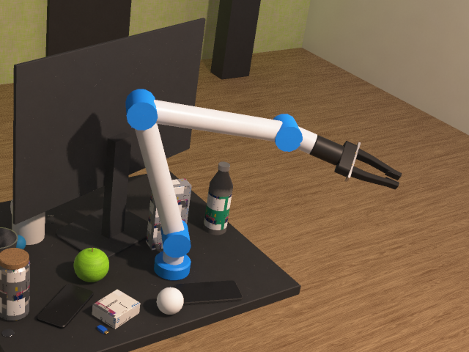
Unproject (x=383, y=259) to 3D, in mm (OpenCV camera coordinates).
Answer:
(621, 346, 3287)

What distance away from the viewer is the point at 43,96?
1.634 metres

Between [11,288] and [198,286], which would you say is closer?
[11,288]

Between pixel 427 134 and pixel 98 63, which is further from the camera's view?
pixel 427 134

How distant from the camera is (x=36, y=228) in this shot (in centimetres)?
190.3

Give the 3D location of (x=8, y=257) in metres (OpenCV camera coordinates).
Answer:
(-0.462, 0.166, 1.613)

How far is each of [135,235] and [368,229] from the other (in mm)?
1708

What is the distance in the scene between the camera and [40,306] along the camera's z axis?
172.0cm

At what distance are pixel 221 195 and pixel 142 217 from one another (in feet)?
0.771

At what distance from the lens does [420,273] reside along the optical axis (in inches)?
127.07

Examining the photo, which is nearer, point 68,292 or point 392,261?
point 68,292

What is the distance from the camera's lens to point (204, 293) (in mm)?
1827

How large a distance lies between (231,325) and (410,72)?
103.40 inches

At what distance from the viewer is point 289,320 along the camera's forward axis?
2841 millimetres

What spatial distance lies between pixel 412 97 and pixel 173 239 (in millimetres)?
3364

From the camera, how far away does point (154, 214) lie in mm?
1921

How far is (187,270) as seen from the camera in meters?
1.876

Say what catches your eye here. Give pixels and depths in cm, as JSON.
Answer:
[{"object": "jar", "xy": [14, 284], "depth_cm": 161.4}, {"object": "box", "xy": [116, 309], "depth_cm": 170.0}]
